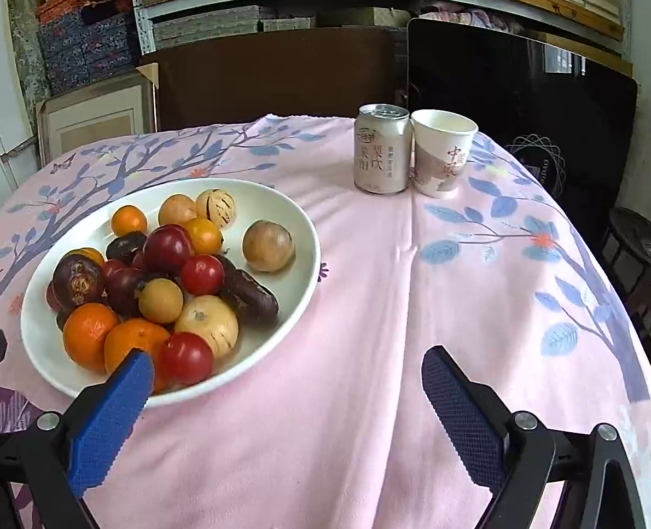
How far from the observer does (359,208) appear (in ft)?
1.13

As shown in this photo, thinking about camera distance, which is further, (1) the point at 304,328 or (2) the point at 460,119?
(2) the point at 460,119

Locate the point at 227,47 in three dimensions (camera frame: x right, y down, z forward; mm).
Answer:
(-309, -725, 919)

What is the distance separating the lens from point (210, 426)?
0.580 feet

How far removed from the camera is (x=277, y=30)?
88.8 cm

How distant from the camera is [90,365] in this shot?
17.2 cm

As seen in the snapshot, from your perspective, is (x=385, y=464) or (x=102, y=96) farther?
(x=102, y=96)

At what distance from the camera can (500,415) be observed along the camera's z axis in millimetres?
74

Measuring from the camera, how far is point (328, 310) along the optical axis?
0.806 feet

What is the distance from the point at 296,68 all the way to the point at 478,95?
1.937 feet

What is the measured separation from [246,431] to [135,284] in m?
0.12

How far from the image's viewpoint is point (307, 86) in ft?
3.26

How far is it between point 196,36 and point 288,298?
1.16 m

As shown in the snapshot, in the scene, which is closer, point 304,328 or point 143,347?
point 143,347

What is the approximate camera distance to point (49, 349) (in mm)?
180

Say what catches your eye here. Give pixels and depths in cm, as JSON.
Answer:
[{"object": "plate", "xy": [298, 233], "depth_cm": 27.3}, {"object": "tablecloth", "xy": [396, 299], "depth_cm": 25.1}]

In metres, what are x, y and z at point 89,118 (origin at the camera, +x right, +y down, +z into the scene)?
(-0.902, -0.571, 0.981)

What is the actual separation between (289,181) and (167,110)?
3.092 ft
